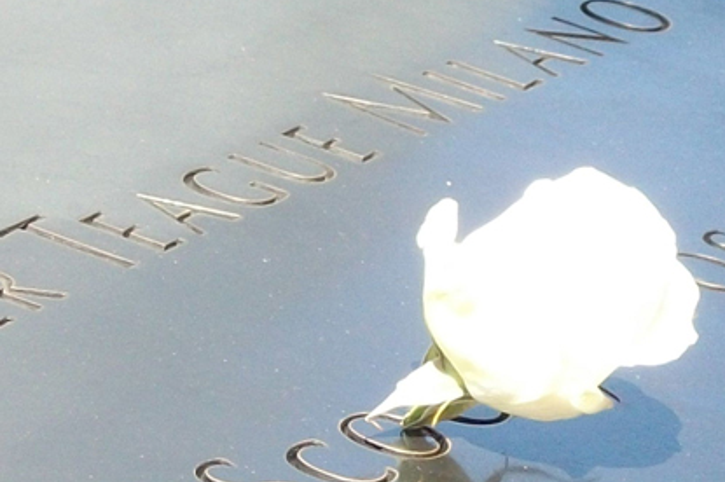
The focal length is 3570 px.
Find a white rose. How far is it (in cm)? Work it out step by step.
Position in the image: (549, 301)
Edges: (371, 413), (675, 238)
Size in the image = √((675 - 371)² + (413 - 238)²) = 351 px
Physical size ≈ 8.1 cm
Depth = focal length × physical size / size in the image = 3570 × 8.1 / 351 = 82.4 cm
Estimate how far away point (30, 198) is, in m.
0.96
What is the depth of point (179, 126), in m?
1.02
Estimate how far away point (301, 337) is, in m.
0.90
